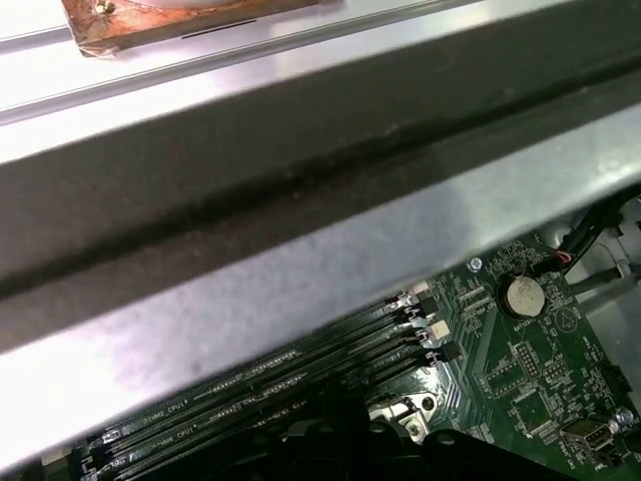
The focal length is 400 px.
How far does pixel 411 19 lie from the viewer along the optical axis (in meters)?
0.24

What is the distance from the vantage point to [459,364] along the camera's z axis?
18.4cm

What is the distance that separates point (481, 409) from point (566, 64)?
7.02 inches

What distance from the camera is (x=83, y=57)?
20.6 centimetres

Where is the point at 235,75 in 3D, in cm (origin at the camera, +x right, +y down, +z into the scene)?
(-4.6, -9.4, 21.8)

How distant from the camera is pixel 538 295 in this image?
19.2 cm

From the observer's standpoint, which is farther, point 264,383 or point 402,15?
point 402,15

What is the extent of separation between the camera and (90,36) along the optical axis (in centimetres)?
20.4

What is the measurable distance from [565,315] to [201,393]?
0.585ft

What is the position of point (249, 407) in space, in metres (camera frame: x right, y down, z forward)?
(-0.029, 0.067, 0.164)

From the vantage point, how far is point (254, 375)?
16.7 cm

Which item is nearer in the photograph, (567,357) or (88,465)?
(88,465)

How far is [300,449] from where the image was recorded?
3.68 inches

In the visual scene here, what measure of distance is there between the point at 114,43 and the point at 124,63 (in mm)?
11

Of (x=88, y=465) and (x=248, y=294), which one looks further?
(x=88, y=465)

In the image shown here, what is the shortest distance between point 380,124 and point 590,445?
207 millimetres

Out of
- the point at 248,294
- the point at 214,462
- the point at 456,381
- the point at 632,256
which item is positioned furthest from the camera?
the point at 632,256

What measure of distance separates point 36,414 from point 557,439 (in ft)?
0.72

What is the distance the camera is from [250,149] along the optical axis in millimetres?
29

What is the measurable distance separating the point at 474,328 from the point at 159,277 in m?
0.19

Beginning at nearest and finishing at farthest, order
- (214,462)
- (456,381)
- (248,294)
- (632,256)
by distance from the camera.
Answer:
(248,294), (214,462), (456,381), (632,256)

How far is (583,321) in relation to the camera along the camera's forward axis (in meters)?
0.20

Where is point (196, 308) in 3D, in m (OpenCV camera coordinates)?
(-0.008, 0.004, 0.027)
